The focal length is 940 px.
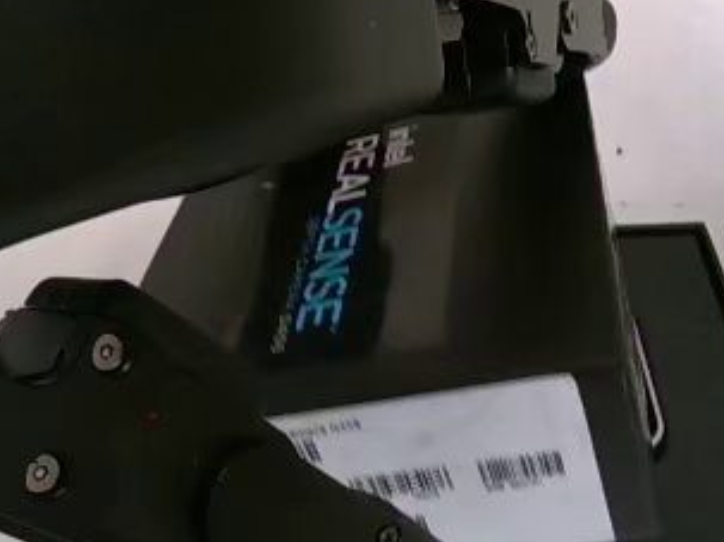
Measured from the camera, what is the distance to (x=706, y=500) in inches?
6.68

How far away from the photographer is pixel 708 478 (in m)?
0.173

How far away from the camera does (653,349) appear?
0.191 meters

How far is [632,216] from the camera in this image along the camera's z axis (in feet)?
0.878

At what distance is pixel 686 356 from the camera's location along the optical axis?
19.0cm

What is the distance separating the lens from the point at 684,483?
0.172 m

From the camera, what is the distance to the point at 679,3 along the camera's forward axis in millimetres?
333

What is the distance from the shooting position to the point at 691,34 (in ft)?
1.055

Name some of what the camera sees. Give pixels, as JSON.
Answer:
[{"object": "black lid", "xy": [421, 280]}]
